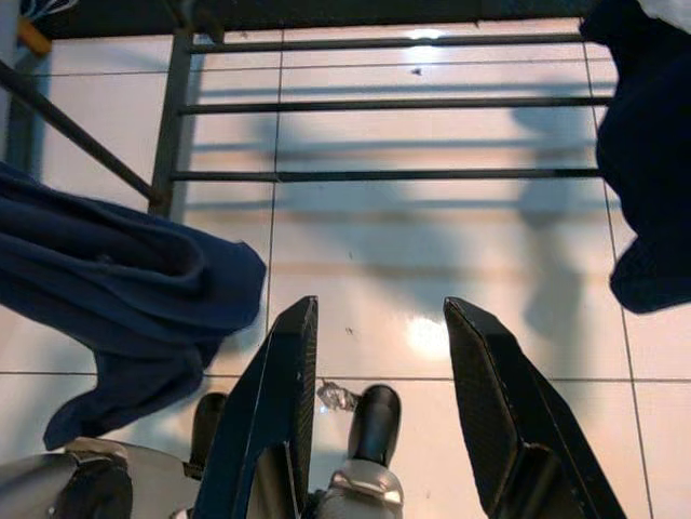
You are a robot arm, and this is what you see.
The spot at pixel (680, 360) appears at a camera distance of 642 millimeters.
The white tiled floor @ (357, 261) appears at a camera distance of 705 millimeters.
The spot at pixel (516, 376) appears at a camera distance of 78 millimeters.
The spot at pixel (238, 416) appears at a camera distance of 72 millimeters.
